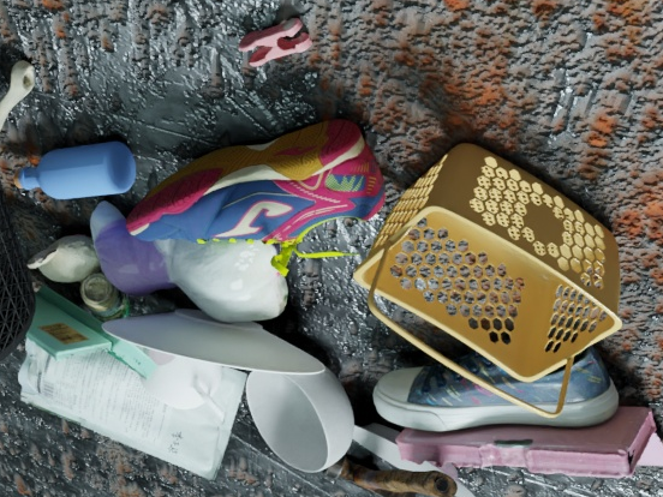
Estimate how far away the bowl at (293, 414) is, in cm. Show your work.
Edge pixels: (252, 418), (354, 418)
Physical size ~ 11.2 cm
Size in pixels = 354 - 252 = 102 px
Focal length ~ 1100 px
Depth = focal length * physical size / size in pixels = 1100 * 11.2 / 102 = 120.8 cm
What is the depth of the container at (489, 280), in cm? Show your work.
Edge pixels: (404, 190), (615, 332)
Physical size ~ 20.2 cm
Size in pixels = sqrt((615 - 404)**2 + (332 - 190)**2) = 254 px
Depth = focal length * physical size / size in pixels = 1100 * 20.2 / 254 = 87.5 cm
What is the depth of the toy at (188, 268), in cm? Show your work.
Edge pixels: (92, 240), (288, 293)
Physical size ~ 19.8 cm
Size in pixels = sqrt((288 - 92)**2 + (293 - 240)**2) = 203 px
Depth = focal length * physical size / size in pixels = 1100 * 19.8 / 203 = 107.3 cm
